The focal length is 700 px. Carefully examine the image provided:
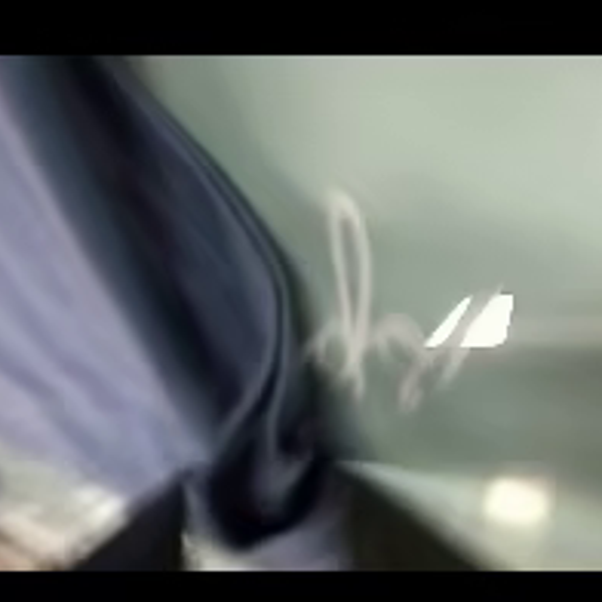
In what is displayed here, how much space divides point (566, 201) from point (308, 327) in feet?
0.220

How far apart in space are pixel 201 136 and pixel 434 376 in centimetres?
6.9

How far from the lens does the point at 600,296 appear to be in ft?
0.378

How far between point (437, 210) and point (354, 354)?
0.047 metres

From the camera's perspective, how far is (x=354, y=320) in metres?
0.151

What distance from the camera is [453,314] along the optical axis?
135 mm

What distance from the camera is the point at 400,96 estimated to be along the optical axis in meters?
0.113

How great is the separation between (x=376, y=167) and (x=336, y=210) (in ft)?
0.047

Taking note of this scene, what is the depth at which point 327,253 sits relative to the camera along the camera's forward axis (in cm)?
14.4

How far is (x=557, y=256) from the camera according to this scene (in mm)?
115

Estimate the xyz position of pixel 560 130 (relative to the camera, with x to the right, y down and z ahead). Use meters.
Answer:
(0.036, -0.024, 0.102)

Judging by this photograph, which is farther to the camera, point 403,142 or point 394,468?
point 394,468

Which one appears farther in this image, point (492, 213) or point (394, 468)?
point (394, 468)

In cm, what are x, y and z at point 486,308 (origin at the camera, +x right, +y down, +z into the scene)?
(3.4, 0.1, 12.9)

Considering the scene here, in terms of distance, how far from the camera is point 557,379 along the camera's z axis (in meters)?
0.131

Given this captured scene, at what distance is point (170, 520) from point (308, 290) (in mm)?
59

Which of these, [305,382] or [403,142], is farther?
[305,382]

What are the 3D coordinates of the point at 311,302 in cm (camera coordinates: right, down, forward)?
(0.2, 0.0, 15.5)

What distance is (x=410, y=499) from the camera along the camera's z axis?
7.15 inches

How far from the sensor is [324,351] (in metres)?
0.162
